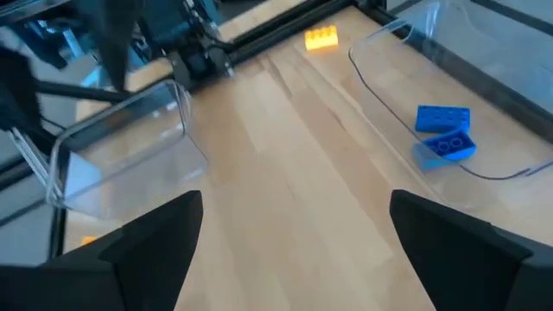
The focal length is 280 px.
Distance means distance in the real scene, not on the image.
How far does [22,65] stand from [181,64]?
46.5cm

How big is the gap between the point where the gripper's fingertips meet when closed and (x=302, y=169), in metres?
0.32

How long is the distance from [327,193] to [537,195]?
0.24 m

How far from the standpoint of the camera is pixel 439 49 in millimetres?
459

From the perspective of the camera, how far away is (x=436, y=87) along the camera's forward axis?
0.44 metres

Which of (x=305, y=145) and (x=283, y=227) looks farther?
(x=305, y=145)

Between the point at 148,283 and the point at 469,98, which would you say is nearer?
the point at 148,283

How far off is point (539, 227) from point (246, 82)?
50.0cm

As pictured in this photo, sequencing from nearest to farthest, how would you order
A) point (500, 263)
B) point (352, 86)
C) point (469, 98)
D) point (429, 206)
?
point (500, 263) → point (429, 206) → point (469, 98) → point (352, 86)

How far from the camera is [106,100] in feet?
1.86

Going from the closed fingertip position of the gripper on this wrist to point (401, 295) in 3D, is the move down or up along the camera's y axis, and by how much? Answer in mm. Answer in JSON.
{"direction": "down", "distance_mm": 138}

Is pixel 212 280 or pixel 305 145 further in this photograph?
pixel 305 145

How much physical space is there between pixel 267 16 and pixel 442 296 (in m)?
0.71

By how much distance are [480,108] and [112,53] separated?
459 millimetres

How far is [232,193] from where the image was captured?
17.23 inches

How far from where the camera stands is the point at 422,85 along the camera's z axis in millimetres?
449

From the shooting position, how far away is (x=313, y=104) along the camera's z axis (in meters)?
0.49

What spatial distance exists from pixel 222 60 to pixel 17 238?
52.5 cm

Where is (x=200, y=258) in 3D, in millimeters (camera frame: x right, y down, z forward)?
(-106, 150, 393)

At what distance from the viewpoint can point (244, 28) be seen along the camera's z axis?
0.68 metres

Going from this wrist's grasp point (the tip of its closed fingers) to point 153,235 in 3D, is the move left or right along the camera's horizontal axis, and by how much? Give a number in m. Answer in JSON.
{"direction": "left", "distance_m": 0.040}

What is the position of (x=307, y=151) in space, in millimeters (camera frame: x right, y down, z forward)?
(50, -2, 443)

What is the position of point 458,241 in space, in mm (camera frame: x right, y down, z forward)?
(49, 24, 73)

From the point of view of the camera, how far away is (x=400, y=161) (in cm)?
38.9

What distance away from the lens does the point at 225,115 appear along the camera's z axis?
54.1cm

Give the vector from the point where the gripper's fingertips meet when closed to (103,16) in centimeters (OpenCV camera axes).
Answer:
(-12.3, -10.7, 7.0)

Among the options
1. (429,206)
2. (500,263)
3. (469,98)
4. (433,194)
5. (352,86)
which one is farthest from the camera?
(352,86)
